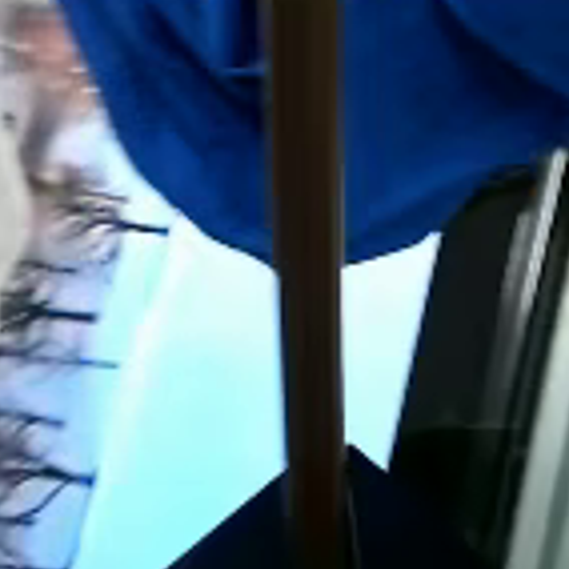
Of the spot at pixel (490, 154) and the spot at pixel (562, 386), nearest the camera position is the spot at pixel (490, 154).
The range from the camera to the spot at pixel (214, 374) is 39.3 cm.
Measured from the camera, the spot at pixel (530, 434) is 40.9 cm away.
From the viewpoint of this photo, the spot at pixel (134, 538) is 38.7 cm away.
